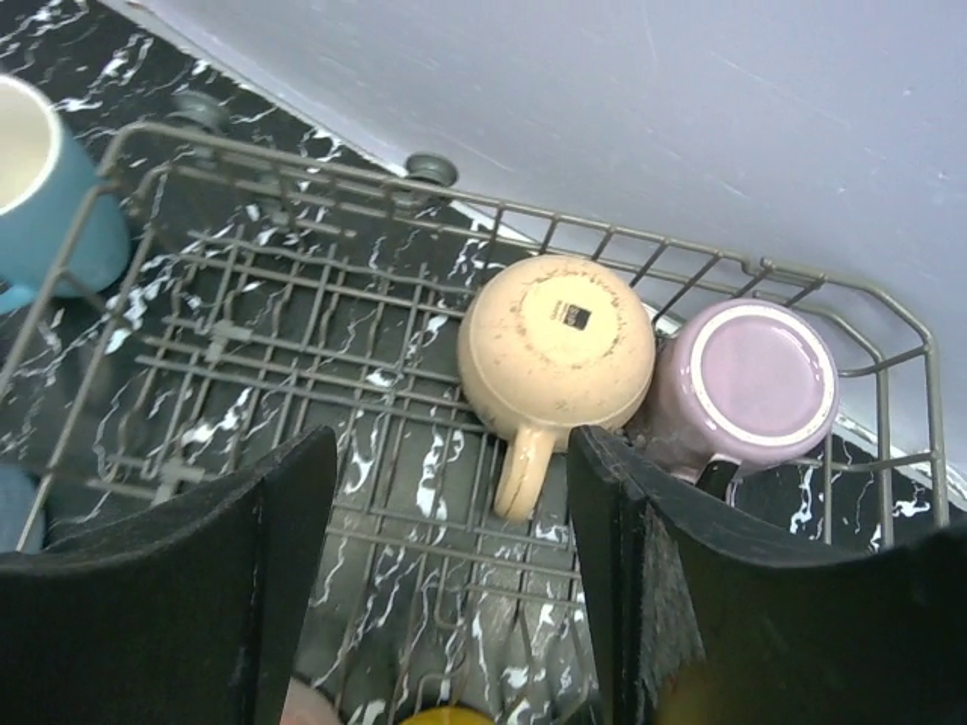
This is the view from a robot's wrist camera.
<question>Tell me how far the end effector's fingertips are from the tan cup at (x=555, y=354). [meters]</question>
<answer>0.130 meters</answer>
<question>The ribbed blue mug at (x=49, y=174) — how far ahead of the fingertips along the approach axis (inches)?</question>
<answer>6.3 inches</answer>
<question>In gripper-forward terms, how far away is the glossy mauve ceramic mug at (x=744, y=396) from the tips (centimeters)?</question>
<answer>8.3 centimeters</answer>
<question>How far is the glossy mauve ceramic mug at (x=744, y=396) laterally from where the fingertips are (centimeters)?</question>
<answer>13.2 centimeters right</answer>
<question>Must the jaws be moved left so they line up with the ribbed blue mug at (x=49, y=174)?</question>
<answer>yes</answer>
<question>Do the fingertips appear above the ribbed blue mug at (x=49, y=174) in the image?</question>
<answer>no</answer>
